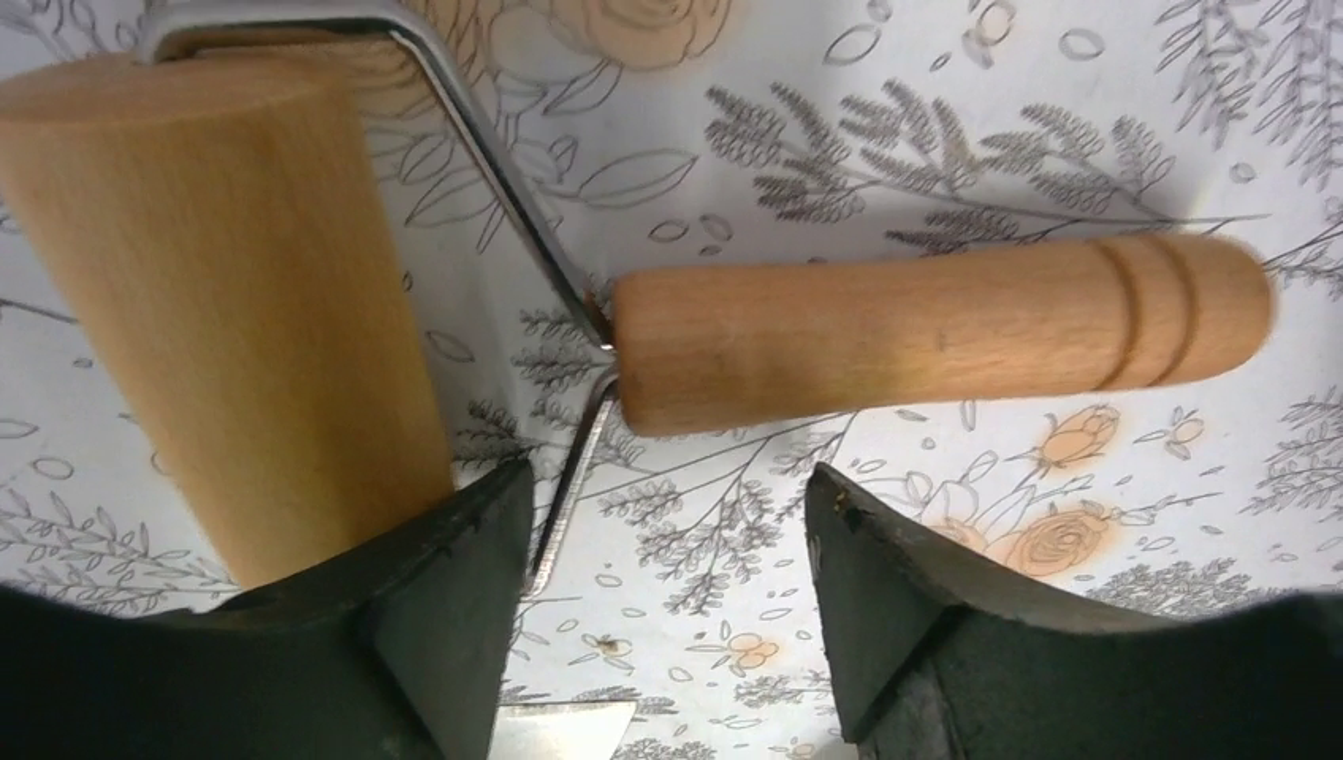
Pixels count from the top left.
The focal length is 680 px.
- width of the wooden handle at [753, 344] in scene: 2.6 centimeters
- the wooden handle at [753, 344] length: 11.8 centimeters
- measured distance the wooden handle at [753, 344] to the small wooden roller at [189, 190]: 8.0 centimeters
